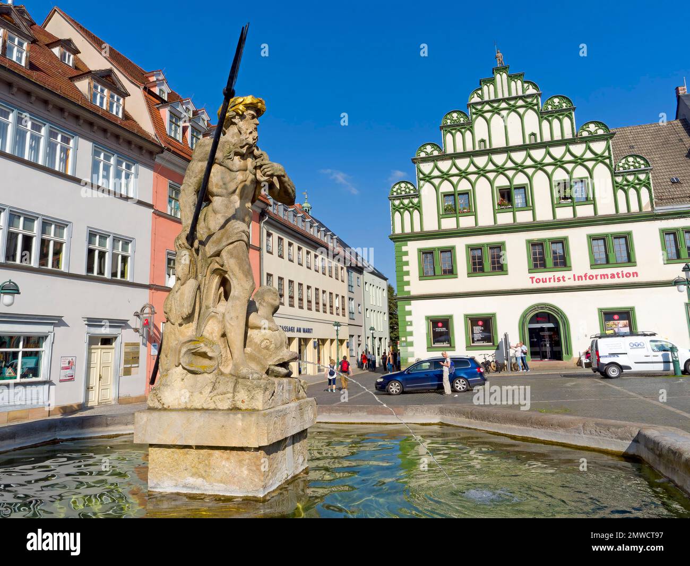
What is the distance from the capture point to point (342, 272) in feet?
162

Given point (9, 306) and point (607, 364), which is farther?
point (607, 364)

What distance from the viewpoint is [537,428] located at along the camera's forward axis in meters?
6.66

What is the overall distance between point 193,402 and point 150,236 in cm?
1864

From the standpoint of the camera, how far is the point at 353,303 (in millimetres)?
52062

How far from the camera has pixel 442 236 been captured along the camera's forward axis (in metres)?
29.8

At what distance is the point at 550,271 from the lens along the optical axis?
2828 centimetres

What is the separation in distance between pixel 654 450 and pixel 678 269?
88.3 ft

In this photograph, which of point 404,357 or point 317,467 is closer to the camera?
point 317,467

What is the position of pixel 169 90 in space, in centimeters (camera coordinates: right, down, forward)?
(-1018, -1115, 2762)

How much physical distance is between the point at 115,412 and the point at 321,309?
27.2m

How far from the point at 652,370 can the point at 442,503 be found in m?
20.3

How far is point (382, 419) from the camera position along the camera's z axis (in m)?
8.77

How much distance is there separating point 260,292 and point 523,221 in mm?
26689

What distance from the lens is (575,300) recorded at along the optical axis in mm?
27656

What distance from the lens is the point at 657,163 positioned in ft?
104

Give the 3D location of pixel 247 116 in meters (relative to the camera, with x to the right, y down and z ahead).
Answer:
(-1.05, -1.78, 5.10)

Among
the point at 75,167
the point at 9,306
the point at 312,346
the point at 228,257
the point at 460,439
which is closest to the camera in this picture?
the point at 228,257

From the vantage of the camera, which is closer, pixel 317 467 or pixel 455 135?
pixel 317 467

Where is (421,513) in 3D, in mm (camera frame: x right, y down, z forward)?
(583, 1759, 3643)

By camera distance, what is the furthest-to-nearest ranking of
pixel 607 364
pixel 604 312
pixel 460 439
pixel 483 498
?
pixel 604 312
pixel 607 364
pixel 460 439
pixel 483 498

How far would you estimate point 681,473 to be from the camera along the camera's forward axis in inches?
159

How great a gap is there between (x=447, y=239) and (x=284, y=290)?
39.7 feet
